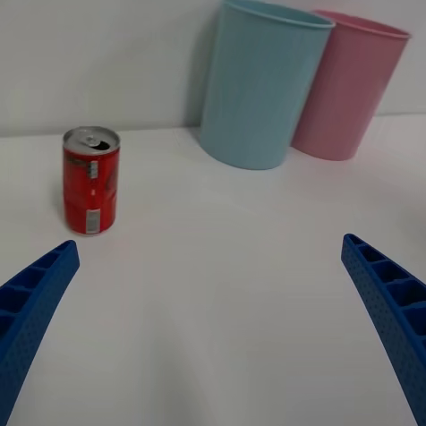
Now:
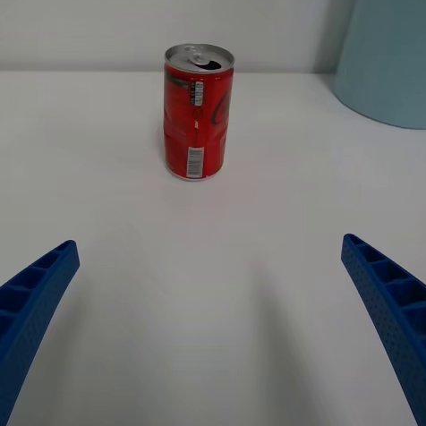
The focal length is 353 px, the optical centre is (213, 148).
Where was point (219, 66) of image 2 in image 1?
[108, 146]
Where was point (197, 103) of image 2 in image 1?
[93, 176]
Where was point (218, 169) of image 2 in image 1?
[112, 223]
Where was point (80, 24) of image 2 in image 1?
out of view
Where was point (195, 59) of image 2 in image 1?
[88, 141]
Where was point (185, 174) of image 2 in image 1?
[85, 232]
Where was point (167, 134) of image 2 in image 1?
[67, 201]
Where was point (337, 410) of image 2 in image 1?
[212, 379]
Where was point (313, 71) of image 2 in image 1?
[182, 125]
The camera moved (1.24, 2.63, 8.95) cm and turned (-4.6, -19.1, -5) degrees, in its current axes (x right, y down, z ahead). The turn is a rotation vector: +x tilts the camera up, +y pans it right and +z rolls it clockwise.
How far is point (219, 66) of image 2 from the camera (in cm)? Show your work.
Match in image 1: (108, 146)
Lens distortion: small
With the camera's turn undone = (108, 146) rotated by (4.6, 19.1, 5) degrees = (230, 114)
Parallax in y = 114 - 66 = 48 px
Pixels from centre = 114 - 148 = -34 px
Depth = (focal length * move down - pixels from centre * move ahead) / parallax = (353 * 2.63 - (-34) * 8.95) / 48 = (928.39 - (-304.3)) / 48 = 1232.69 / 48 = 25.7 cm
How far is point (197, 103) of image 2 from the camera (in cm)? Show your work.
Match in image 1: (93, 176)
Lens distortion: small
With the camera's turn undone = (93, 176) rotated by (4.6, 19.1, 5) degrees = (214, 142)
Parallax in y = 142 - 103 = 39 px
Pixels from centre = 142 - 148 = -6 px
Depth = (focal length * move down - pixels from centre * move ahead) / parallax = (353 * 2.63 - (-6) * 8.95) / 39 = (928.39 - (-53.7)) / 39 = 982.09 / 39 = 25.2 cm
